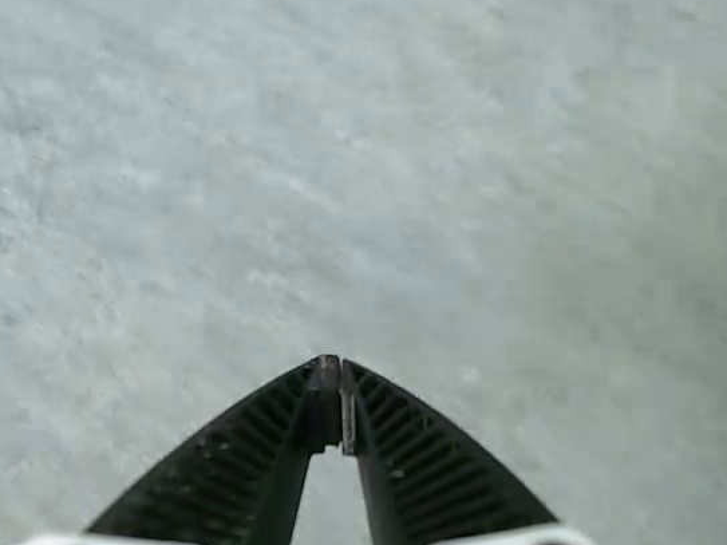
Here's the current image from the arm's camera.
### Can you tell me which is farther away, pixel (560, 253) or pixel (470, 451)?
Pixel (560, 253).

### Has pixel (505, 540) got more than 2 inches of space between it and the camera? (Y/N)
Y.

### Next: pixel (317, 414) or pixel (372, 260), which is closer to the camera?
Pixel (317, 414).

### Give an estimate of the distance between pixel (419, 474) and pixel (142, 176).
8.5 inches.

